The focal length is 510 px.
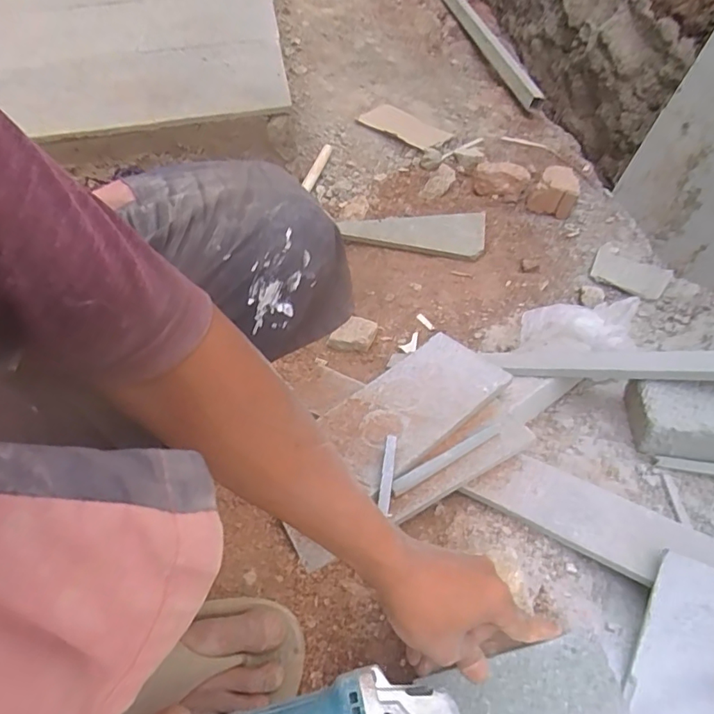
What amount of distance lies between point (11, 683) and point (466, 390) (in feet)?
1.864

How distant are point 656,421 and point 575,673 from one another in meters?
0.308

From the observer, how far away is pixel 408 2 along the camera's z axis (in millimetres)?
1819

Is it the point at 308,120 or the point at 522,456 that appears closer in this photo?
the point at 522,456

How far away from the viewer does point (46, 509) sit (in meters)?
0.105

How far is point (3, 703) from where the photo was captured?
9.8 cm

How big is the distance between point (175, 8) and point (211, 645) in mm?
1510

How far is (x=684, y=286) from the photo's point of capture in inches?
33.26

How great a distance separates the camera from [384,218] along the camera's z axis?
3.189ft

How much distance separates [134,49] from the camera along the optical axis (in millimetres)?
1172

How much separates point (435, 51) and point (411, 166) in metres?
0.676

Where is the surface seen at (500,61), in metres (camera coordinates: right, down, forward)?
(0.390, -0.801, 1.370)

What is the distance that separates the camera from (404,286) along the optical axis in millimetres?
877

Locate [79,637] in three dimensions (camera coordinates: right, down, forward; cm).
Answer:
(-6.0, 6.1, 10.9)

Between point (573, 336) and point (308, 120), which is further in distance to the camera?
point (308, 120)

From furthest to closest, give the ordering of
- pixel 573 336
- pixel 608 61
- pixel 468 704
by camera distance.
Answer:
pixel 608 61 → pixel 573 336 → pixel 468 704

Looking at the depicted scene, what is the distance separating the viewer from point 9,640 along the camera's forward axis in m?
0.098

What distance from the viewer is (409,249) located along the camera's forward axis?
93.2 cm

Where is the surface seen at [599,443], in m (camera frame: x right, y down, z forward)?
(0.299, 0.106, 0.624)

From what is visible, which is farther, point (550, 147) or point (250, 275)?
point (550, 147)

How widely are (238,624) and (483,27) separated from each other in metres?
1.724

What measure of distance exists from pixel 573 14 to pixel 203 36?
1.721 m

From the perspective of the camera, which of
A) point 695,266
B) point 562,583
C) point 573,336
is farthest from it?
point 695,266
